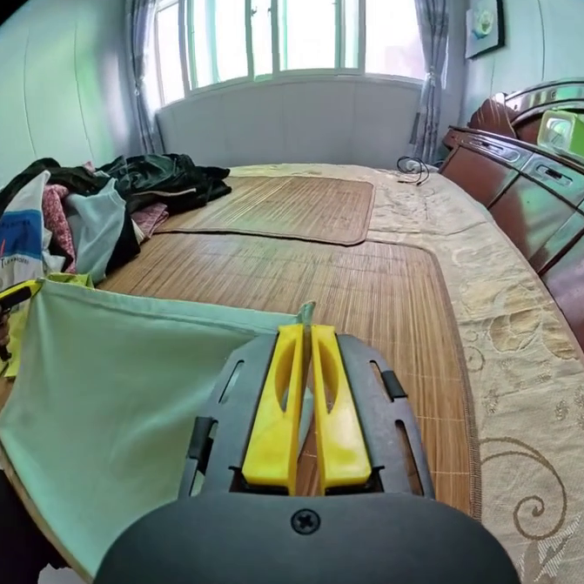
(1) The point at (x=378, y=138) from the bed near (x=379, y=297), distance? No need to be exact.
Solution: 1860 millimetres.
